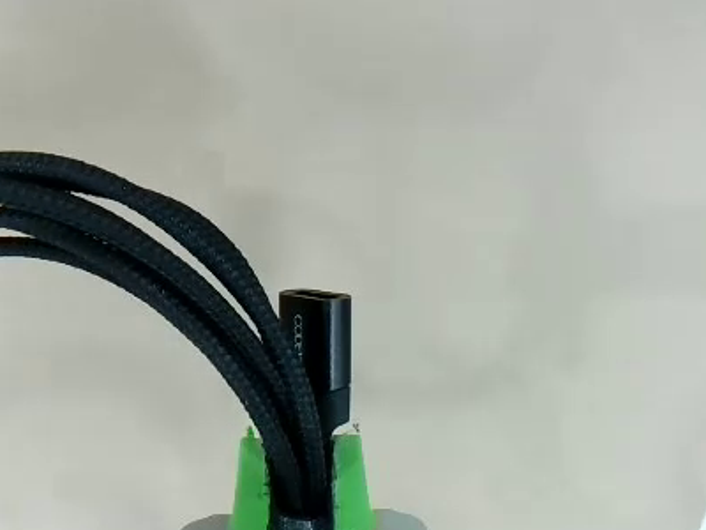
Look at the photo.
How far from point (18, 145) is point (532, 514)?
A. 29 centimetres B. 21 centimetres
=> A.
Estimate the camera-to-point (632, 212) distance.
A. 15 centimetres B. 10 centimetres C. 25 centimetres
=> C.
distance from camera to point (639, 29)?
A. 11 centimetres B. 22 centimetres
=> B.
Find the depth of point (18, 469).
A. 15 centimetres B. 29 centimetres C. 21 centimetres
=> B.
